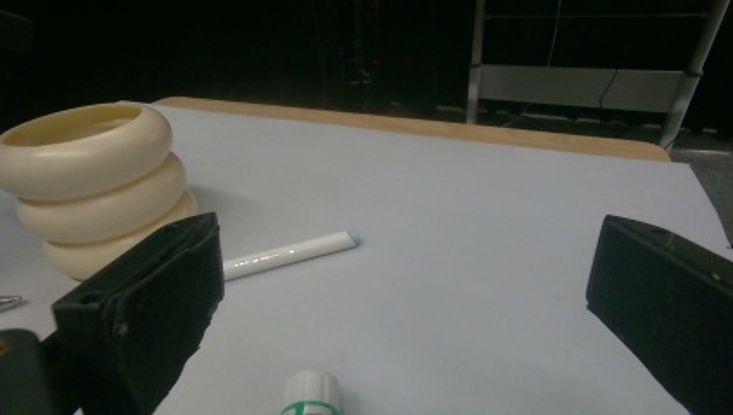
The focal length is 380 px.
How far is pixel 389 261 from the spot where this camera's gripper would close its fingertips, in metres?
0.15

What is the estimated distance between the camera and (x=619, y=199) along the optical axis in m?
0.30

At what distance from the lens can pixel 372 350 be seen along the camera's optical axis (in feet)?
0.65

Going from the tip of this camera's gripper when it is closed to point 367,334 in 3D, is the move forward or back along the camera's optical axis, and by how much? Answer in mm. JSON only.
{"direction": "forward", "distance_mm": 96}

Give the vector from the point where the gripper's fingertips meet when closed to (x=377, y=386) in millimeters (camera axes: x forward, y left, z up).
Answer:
(70, 3, -78)

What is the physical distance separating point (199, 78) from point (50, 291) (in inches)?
51.43

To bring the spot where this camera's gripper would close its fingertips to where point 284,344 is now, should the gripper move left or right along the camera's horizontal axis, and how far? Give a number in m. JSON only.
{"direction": "left", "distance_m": 0.054}

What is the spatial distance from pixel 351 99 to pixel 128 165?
1717mm

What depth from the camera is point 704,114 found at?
1595 mm

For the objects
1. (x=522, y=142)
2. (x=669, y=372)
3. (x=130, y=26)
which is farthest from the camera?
(x=130, y=26)

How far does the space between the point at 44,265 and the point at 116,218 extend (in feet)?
0.34

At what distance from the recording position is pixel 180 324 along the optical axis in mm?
72

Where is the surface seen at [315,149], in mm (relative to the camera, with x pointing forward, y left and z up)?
(418, 55, 65)

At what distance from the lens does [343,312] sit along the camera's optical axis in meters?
0.22

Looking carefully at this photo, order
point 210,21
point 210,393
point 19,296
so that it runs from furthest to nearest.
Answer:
point 210,21, point 19,296, point 210,393

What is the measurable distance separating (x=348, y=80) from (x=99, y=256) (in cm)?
175.1

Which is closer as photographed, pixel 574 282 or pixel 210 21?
pixel 574 282

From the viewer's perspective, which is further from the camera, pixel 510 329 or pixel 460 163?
pixel 460 163

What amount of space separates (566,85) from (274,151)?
4.784ft

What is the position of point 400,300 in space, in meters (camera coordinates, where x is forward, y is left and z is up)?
(0.227, -0.021, -0.055)

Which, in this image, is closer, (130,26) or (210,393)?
(210,393)

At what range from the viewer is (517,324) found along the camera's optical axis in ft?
0.68

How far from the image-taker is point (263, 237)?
288 millimetres

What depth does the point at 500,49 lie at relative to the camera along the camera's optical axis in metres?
1.63

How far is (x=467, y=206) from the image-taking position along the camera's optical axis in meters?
0.30

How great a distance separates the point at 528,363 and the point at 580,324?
0.138ft

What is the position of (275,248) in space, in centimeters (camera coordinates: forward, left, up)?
(25.9, 6.2, -2.7)
